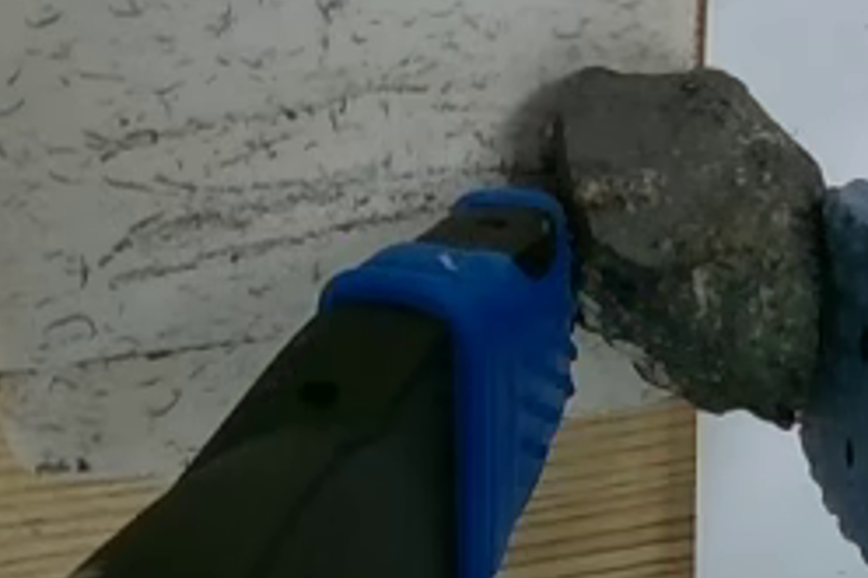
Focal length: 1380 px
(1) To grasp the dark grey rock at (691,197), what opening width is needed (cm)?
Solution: 2.2 cm
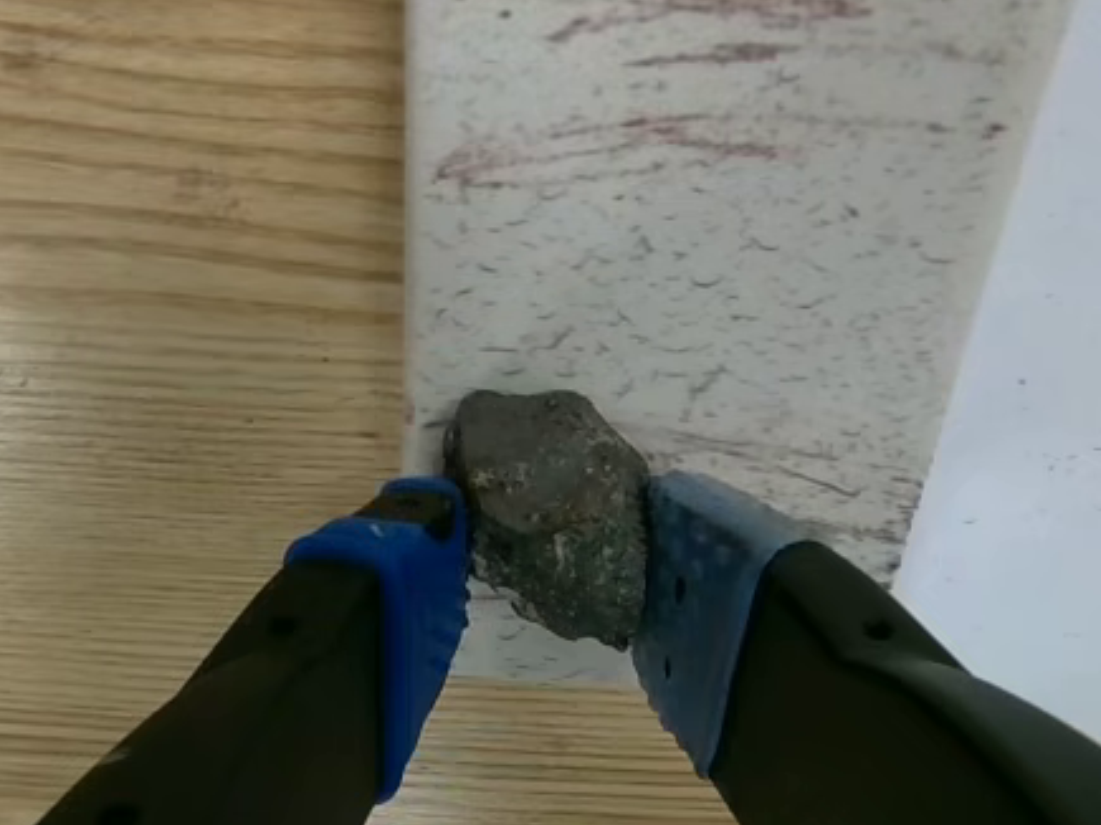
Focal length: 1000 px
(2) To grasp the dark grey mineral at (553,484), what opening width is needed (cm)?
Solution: 2.1 cm
